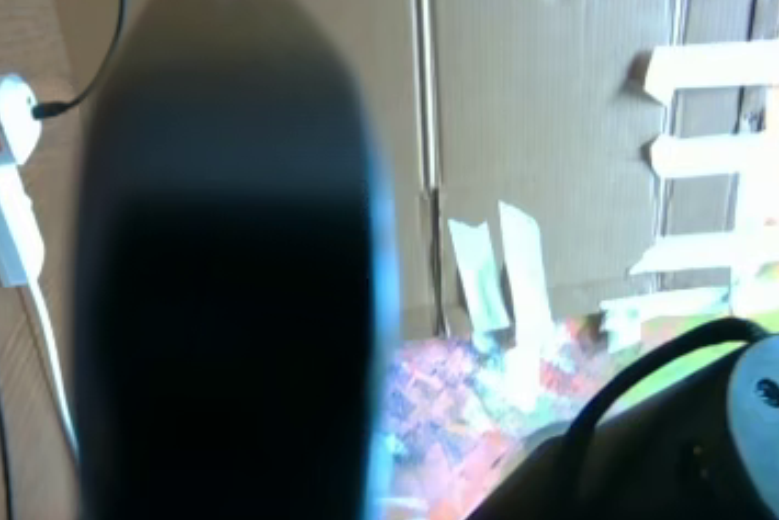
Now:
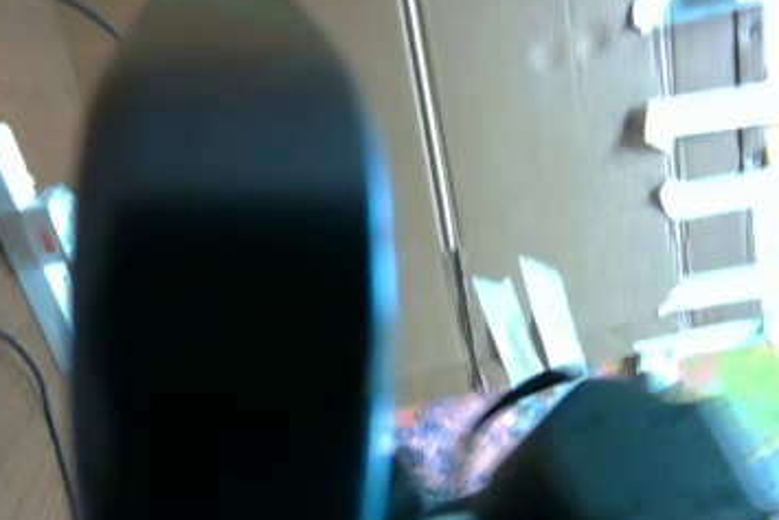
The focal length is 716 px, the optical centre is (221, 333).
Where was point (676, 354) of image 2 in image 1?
[641, 315]
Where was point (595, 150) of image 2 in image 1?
[593, 94]
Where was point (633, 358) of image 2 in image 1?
[597, 316]
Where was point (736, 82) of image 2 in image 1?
[747, 35]
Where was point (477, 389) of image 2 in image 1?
[439, 334]
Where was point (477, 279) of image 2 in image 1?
[453, 222]
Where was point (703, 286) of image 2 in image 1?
[677, 248]
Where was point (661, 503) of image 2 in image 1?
moved
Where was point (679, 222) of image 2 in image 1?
[665, 180]
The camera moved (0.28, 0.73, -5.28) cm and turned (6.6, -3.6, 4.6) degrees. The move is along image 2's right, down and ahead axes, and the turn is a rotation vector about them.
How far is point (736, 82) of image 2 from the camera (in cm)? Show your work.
In image 1: (747, 35)
Lens distortion: too large to triangulate
Depth: about 91.7 cm
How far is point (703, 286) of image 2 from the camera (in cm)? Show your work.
In image 1: (677, 248)
Lens distortion: small
With the camera's turn undone = (677, 248) rotated by (-6.6, 3.6, -4.6) degrees = (732, 290)
Disparity in x = 732 - 703 = 29 px
Pixels from centre = 732 - 221 = 511 px
Depth = (focal length * move right - pixels from centre * move ahead) / disparity = (716 * 0.28 - 511 * (-5.28)) / 29 = (200.48 - (-2698.08)) / 29 = 2898.56 / 29 = 100.0 cm
